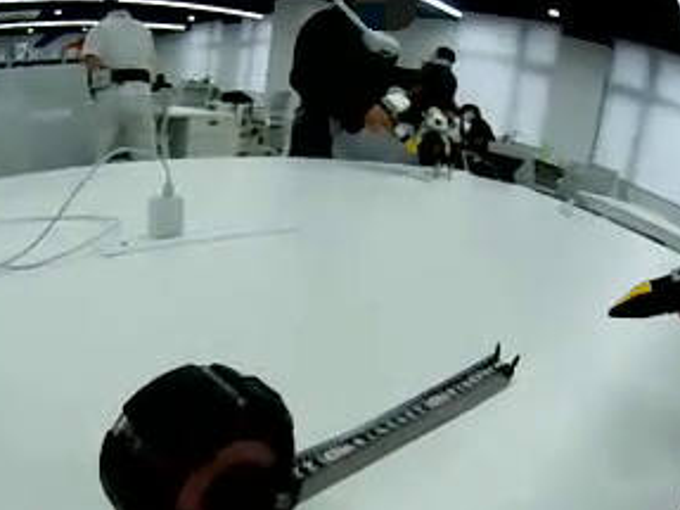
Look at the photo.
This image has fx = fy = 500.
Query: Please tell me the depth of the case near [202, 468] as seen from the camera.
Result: Close to 6.5 inches.
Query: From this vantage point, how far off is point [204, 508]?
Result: Somewhere near 6.8 inches.
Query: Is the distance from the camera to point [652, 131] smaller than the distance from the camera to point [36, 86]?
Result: No.
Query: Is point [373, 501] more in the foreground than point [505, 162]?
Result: Yes.
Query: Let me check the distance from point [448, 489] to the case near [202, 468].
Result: Approximately 6.4 inches.
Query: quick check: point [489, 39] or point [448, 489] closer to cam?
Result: Point [448, 489], by the look of it.
